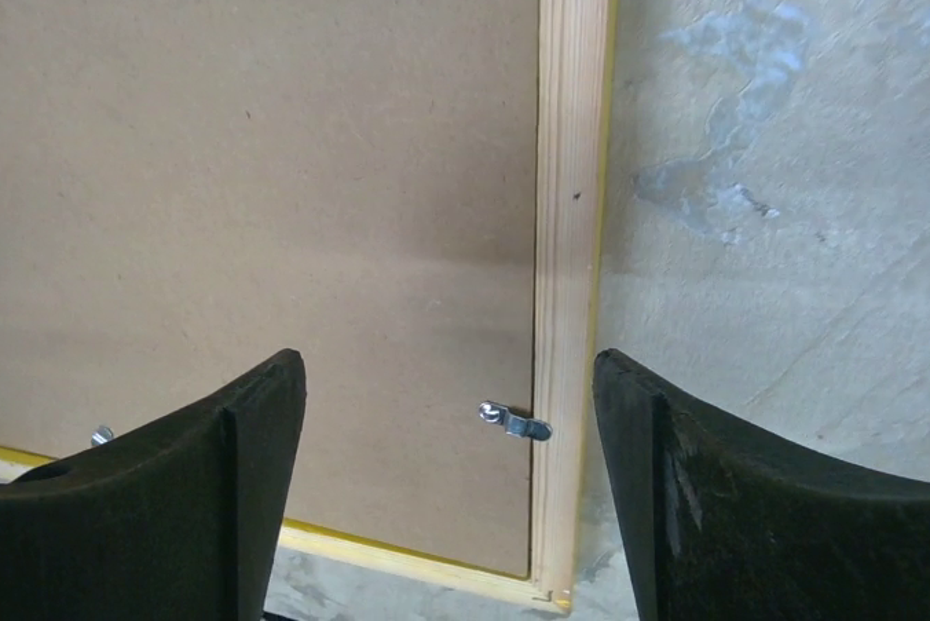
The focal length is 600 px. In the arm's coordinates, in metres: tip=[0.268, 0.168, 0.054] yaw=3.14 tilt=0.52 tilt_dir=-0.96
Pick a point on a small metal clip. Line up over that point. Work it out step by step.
Small metal clip: at (523, 427)
Going straight down, the gripper lands at: (484, 304)
Offset right in the image ≈ 0.015 m
Offset up in the image ≈ -0.038 m
Image right, in the arm's axes = (cos(yaw), sin(yaw)) = (cos(3.14), sin(3.14)) = (-1.000, 0.002)
Image up, in the arm's axes = (-sin(yaw), cos(yaw)) = (-0.002, -1.000)
Move = offset right * image right + offset up * image up = 0.015 * (-1.000, 0.002) + (-0.038) * (-0.002, -1.000) = (-0.015, 0.038) m
Target = tip + move = (0.268, 0.168) + (-0.015, 0.038) = (0.253, 0.206) m
Distance to move = sqrt((-0.015)^2 + 0.038^2) = 0.041 m
Lined up before moving (within 0.02 m)? 0.041 >= 0.02, so no
